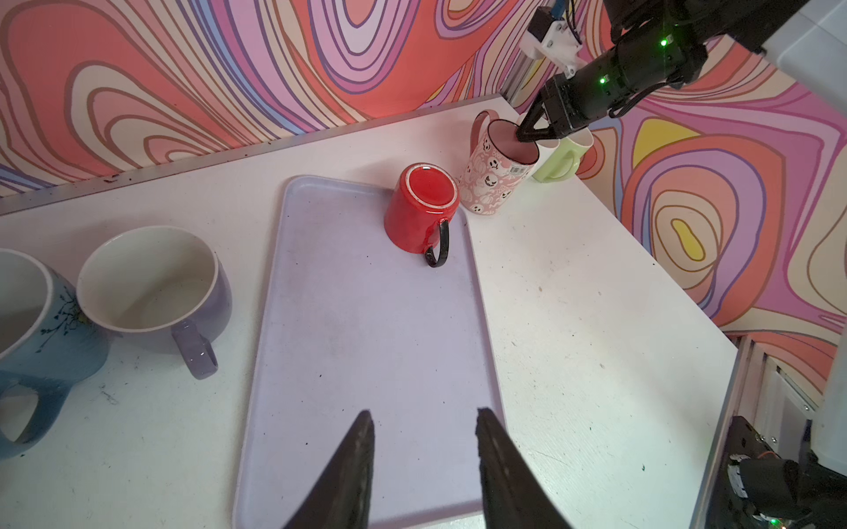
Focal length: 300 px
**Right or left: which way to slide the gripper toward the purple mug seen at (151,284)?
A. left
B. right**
A.

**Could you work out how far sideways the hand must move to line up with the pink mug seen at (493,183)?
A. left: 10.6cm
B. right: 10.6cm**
B.

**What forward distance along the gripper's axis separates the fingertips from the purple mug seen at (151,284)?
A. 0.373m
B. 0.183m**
B.

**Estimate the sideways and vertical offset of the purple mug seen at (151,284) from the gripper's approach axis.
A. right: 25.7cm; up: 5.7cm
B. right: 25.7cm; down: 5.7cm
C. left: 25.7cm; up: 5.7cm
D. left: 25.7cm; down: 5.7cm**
D.

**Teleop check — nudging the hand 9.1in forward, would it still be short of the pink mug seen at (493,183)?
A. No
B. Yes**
B.

